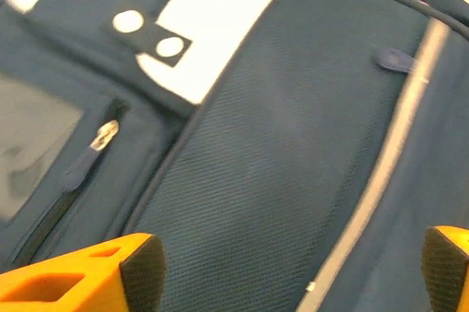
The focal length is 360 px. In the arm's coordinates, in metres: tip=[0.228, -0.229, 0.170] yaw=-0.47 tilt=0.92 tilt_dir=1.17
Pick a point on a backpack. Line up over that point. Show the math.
Backpack: at (299, 126)
Where the gripper would land: (312, 271)
Offset right in the image ≈ -0.005 m
Offset up in the image ≈ 0.076 m
Image right, in the arm's axes = (cos(yaw), sin(yaw)) = (cos(-0.47), sin(-0.47)) = (0.892, -0.453)
Image up, in the arm's axes = (-sin(yaw), cos(yaw)) = (0.453, 0.892)
Move = offset right * image right + offset up * image up = -0.005 * (0.892, -0.453) + 0.076 * (0.453, 0.892) = (0.030, 0.070) m
New position = tip + move = (0.228, -0.229) + (0.030, 0.070) = (0.258, -0.159) m
Length of the move = sqrt(0.030^2 + 0.070^2) = 0.076 m
Lined up already (within 0.02 m)? 0.076 >= 0.02, so no
